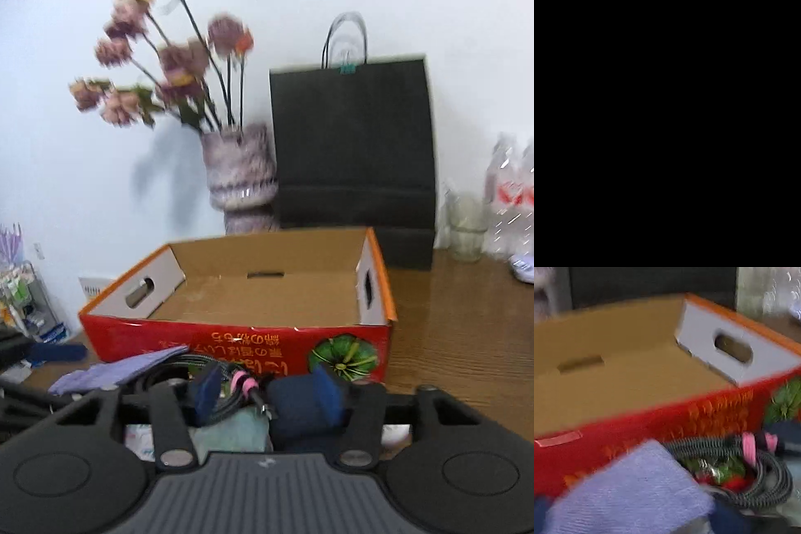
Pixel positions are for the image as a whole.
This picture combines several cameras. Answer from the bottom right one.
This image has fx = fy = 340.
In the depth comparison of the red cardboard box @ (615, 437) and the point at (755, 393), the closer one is the red cardboard box @ (615, 437).
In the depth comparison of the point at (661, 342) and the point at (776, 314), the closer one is the point at (661, 342).
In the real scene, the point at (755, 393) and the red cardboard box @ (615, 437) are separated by 0.116m, point to point.
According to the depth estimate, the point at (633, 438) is 0.224m from the camera.
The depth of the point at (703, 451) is 0.225m.
